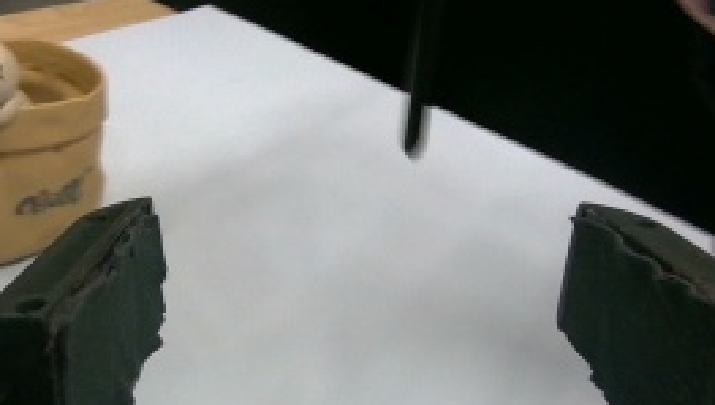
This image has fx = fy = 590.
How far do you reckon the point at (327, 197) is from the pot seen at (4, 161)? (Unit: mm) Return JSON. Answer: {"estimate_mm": 195}
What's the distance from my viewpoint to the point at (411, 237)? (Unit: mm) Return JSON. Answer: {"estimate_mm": 368}
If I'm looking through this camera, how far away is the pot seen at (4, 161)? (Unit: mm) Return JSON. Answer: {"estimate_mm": 224}
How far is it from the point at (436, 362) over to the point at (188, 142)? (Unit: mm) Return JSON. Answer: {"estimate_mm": 209}
